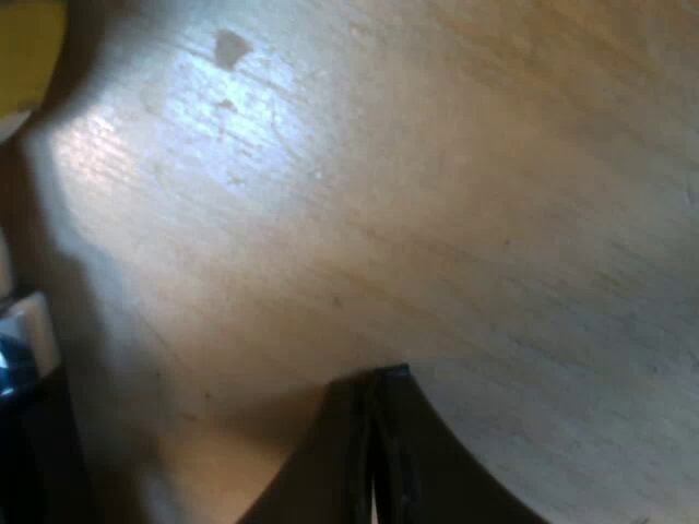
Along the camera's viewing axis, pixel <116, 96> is 4 in out.
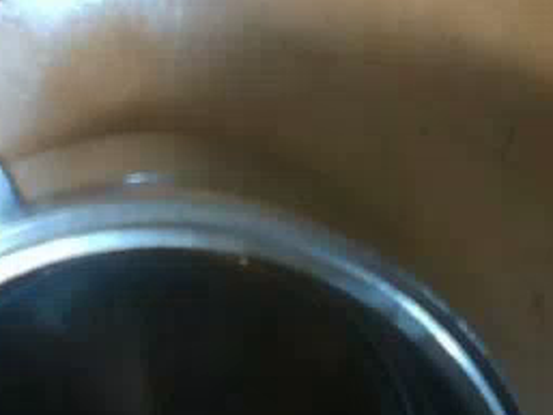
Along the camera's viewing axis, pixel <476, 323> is 5 in out.
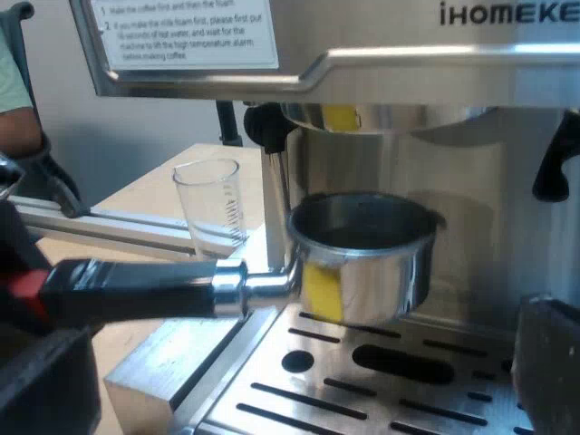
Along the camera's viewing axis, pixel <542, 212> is 11 in out.
